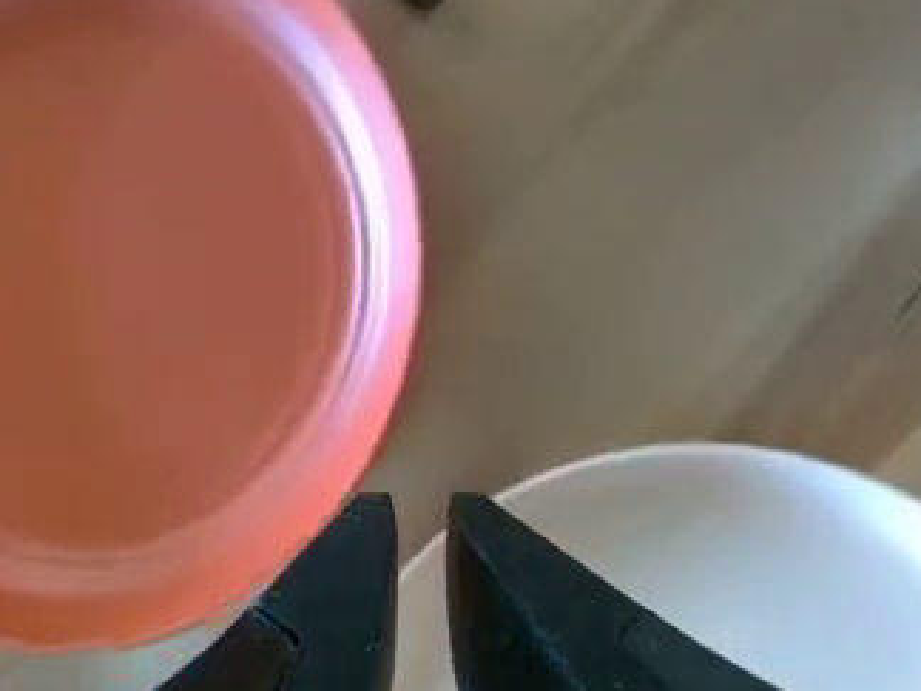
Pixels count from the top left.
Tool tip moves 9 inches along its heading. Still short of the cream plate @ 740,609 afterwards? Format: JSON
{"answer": false}
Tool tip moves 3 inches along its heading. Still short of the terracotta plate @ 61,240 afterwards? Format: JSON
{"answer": true}
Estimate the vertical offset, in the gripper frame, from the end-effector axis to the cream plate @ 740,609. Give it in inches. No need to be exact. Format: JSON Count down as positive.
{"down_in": 3}
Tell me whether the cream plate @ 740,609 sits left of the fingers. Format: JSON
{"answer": false}
